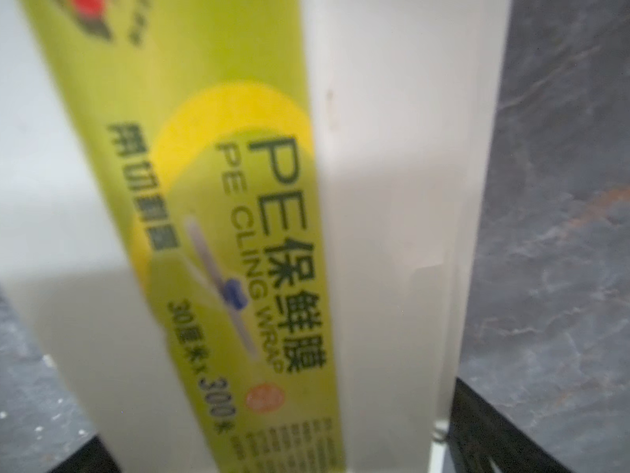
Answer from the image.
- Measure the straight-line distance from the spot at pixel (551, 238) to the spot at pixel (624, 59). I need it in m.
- 0.047 m
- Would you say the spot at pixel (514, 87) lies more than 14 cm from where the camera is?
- No
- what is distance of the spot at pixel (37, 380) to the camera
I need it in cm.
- 8.9 cm
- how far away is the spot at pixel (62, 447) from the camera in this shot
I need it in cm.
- 10.2 cm
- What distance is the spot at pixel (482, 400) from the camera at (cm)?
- 8.0 cm
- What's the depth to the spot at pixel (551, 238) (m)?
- 0.087 m
